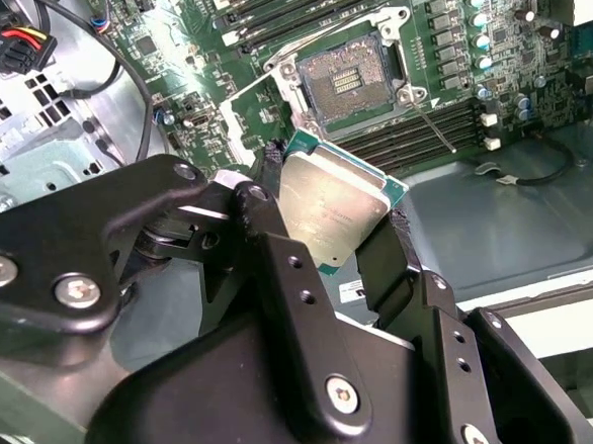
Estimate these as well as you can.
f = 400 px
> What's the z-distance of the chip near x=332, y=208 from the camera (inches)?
about 5.9 in
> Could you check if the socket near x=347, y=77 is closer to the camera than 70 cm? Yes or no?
yes
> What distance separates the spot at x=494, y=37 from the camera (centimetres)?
about 26.5 cm
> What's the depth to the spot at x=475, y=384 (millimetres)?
about 82 mm
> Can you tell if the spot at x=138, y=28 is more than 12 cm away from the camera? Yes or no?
yes
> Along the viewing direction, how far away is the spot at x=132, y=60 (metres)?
about 0.281 m
